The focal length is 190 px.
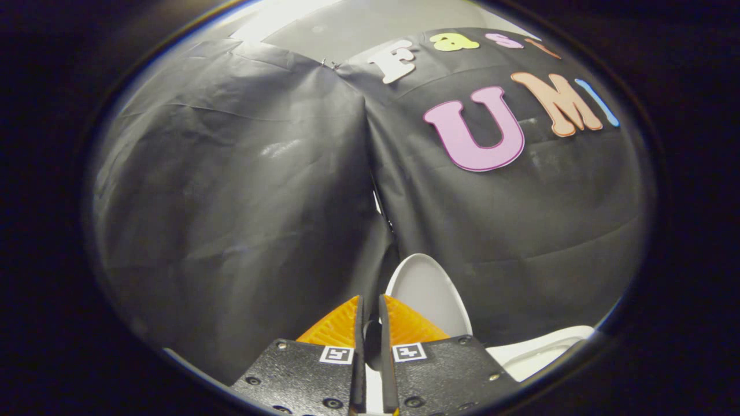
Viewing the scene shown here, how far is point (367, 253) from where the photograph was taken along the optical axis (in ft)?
1.40

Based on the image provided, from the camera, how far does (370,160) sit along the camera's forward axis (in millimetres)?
583

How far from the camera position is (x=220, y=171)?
0.30m

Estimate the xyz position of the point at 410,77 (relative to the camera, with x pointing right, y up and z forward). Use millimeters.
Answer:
(159, 697, 606)

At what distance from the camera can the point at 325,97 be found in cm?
60.5

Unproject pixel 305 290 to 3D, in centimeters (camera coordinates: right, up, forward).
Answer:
(-13.2, -17.0, 30.5)

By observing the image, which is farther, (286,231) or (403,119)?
(403,119)

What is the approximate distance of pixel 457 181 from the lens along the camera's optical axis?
0.51 meters

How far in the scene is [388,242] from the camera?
47.3 centimetres

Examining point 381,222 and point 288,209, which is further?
point 381,222

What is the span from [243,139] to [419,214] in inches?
21.69

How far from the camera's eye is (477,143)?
1.550ft

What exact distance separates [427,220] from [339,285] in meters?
0.33

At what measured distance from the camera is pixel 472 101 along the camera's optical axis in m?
0.46

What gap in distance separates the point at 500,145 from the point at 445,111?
0.25 m

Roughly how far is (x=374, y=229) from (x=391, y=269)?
0.12m

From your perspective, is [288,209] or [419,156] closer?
[288,209]
